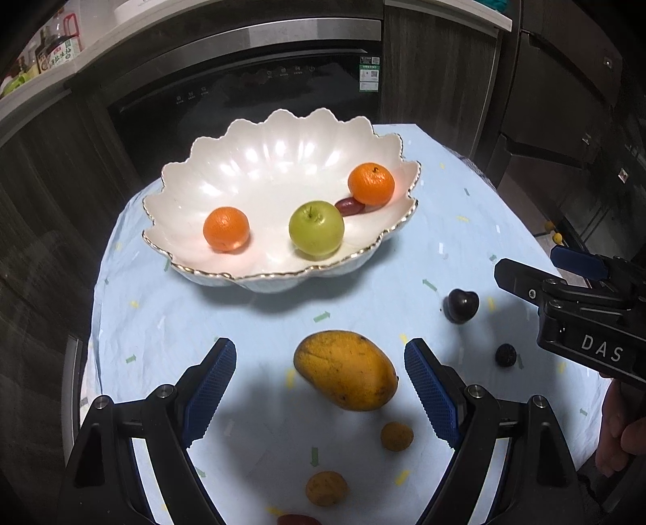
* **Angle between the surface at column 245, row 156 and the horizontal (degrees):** 44
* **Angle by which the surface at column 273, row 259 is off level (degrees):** 4
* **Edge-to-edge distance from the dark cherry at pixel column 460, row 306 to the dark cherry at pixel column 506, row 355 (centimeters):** 4
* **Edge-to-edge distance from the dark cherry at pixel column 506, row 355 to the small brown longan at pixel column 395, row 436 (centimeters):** 9
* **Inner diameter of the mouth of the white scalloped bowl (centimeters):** 27
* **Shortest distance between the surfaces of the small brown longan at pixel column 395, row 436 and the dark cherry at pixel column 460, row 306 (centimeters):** 9
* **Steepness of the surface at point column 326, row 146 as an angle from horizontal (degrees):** 47
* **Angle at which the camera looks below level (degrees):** 54
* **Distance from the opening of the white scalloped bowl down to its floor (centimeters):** 6
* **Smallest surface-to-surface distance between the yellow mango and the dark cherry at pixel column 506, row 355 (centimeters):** 10
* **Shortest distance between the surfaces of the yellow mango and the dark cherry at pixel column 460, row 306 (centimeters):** 7
